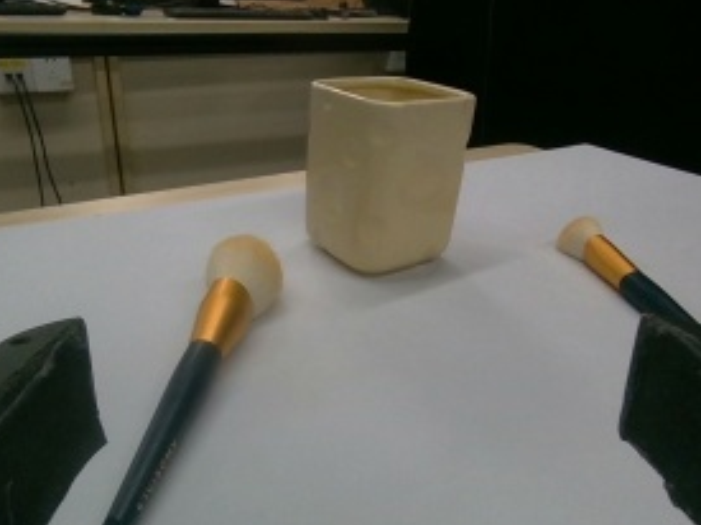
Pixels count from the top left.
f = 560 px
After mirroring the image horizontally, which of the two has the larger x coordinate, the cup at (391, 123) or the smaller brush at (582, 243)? The cup
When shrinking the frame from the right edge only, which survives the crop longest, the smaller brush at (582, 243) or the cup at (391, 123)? The cup
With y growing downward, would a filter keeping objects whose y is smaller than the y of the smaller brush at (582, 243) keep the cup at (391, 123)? Yes
